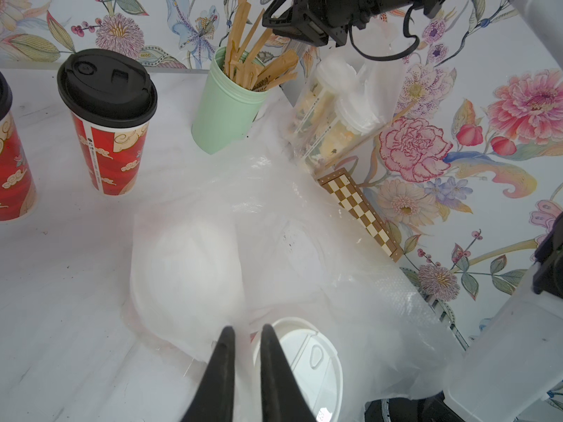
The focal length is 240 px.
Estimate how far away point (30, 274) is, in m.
0.281
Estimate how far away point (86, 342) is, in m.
0.276
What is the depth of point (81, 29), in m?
0.427
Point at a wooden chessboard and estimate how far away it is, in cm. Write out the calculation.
Position in the image: (337, 182)
Edges: (330, 174), (402, 249)
Span in pixels = √((402 - 330)² + (249 - 174)²) = 104 px
Actual span ≈ 24.1 cm
Depth = focal length × actual span / span in pixels = 240 × 24.1 / 104 = 55.6 cm
